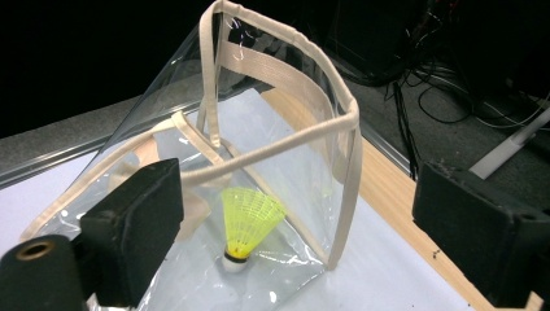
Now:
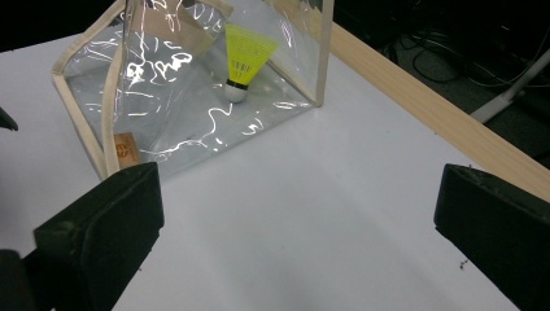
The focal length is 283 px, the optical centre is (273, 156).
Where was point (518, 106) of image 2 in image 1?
[529, 149]
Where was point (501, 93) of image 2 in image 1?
[511, 135]
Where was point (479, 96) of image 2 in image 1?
[488, 138]
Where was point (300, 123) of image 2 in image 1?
[310, 300]
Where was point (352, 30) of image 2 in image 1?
[355, 66]
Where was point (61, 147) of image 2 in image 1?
out of view
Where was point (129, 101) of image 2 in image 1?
hidden
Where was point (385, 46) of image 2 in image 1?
[390, 83]
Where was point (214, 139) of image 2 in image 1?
out of view
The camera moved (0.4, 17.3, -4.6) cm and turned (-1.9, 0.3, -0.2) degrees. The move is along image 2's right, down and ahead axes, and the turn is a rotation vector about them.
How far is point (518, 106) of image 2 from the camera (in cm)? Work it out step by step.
In image 1: (529, 149)
Lens distortion: small
With the camera's turn undone = (529, 149) rotated by (1.9, -0.3, 0.2) degrees = (527, 141)
Disparity in y = 141 − 106 = 35 px
Pixels from centre = 141 − 156 = -15 px
Depth = (focal length × move down − pixels from centre × move ahead) / disparity = (283 × 17.3 − (-15) × (-4.6)) / 35 = (4895.9 − 69) / 35 = 4826.9 / 35 = 137.9 cm
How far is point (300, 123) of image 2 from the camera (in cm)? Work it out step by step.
In image 1: (310, 300)
Lens distortion: small
With the camera's turn undone = (310, 300) rotated by (1.9, -0.3, 0.2) degrees = (307, 288)
Disparity in y = 288 − 123 = 165 px
Pixels from centre = 288 − 156 = 132 px
Depth = (focal length × move down − pixels from centre × move ahead) / disparity = (283 × 17.3 − 132 × (-4.6)) / 165 = (4895.9 − (-607.2)) / 165 = 5503.1 / 165 = 33.4 cm
